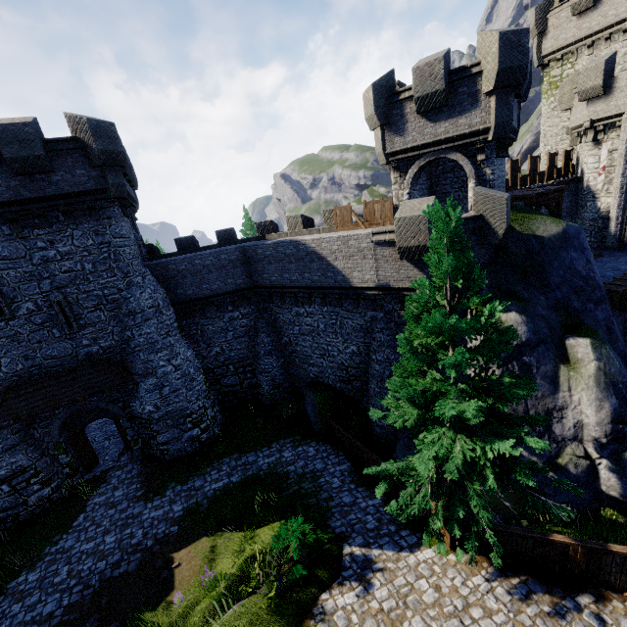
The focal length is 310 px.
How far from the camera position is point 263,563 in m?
9.33

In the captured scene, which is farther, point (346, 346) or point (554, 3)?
point (554, 3)

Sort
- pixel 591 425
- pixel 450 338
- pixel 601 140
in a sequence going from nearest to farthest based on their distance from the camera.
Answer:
1. pixel 450 338
2. pixel 591 425
3. pixel 601 140

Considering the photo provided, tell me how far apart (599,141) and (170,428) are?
1290 inches

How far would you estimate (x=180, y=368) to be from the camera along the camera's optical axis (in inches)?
688

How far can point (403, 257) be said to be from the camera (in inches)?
515

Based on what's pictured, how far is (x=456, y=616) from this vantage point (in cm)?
792

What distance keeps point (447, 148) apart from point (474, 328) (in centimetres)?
1077

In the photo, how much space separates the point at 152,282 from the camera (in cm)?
1678

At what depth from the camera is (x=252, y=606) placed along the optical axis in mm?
8000

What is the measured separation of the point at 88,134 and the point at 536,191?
21622 millimetres

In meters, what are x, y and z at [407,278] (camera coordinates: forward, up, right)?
(13.84, 1.53, 4.13)

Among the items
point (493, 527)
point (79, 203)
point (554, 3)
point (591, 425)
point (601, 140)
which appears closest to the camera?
point (493, 527)

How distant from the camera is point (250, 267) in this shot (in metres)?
19.1

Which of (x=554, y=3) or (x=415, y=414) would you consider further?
(x=554, y=3)

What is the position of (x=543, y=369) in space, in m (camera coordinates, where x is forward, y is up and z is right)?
(12.41, -2.23, 9.09)

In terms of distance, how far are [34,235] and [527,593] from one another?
2205 centimetres

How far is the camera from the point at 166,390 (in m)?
17.1

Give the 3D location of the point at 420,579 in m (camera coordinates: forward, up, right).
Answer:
(8.91, -7.56, 3.05)

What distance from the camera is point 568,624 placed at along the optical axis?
7.72 metres

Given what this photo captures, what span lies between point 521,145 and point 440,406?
87.3 m

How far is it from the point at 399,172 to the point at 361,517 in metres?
16.0

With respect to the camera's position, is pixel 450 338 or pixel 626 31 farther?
pixel 626 31
